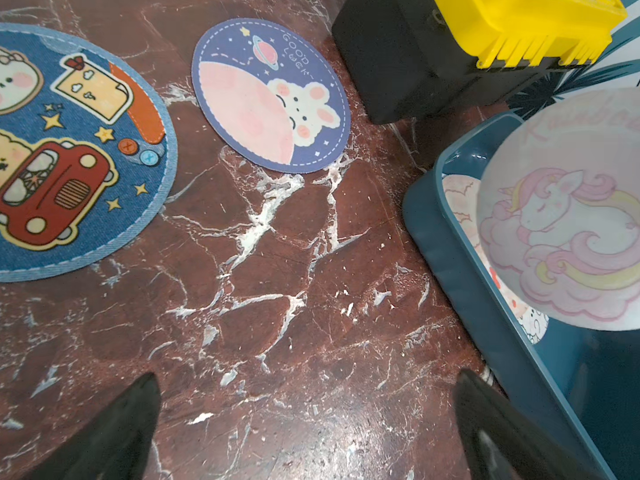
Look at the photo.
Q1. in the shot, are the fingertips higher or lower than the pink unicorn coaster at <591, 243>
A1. lower

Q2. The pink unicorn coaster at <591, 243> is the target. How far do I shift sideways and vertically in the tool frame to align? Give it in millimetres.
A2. 214 millimetres right, then 31 millimetres down

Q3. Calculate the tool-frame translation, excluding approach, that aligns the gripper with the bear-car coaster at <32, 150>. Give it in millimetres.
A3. 188 millimetres left, then 33 millimetres up

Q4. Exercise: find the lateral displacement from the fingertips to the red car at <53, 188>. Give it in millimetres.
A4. 172 millimetres left

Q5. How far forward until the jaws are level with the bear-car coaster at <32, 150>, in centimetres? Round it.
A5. 14 centimetres

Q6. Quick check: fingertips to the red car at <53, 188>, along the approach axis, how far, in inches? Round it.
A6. 5 inches

